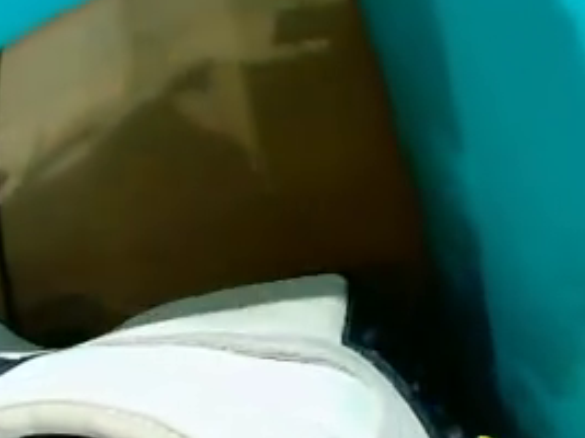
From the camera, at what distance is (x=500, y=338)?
4.85 inches

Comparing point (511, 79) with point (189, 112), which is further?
point (189, 112)

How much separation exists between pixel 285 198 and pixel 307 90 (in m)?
0.05

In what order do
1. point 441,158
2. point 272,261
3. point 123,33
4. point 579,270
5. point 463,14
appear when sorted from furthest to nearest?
point 123,33 → point 272,261 → point 441,158 → point 463,14 → point 579,270

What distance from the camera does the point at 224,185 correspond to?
196 mm

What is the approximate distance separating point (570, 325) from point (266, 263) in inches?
5.06

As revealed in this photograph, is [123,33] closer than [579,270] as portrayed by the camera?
No

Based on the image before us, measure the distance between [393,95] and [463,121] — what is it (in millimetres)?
76

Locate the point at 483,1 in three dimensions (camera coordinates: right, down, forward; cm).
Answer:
(3.7, -4.8, 8.5)

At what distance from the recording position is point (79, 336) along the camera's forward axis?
0.20m

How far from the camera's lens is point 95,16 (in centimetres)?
22.0

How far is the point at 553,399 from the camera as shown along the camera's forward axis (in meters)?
0.09

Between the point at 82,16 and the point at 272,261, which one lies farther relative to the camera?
the point at 82,16

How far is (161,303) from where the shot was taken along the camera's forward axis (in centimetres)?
19.2

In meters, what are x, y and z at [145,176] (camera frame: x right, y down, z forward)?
(-0.067, -0.020, 0.202)

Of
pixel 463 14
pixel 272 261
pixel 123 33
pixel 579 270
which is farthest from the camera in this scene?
pixel 123 33

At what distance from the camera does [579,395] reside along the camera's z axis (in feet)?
0.26

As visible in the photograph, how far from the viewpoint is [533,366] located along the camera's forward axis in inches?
4.03

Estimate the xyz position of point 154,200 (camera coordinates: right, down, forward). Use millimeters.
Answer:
(-62, -9, 199)

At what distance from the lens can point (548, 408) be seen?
97mm

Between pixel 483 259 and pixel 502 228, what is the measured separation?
0.84 inches

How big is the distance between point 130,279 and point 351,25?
0.488ft

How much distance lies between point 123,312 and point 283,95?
116 millimetres
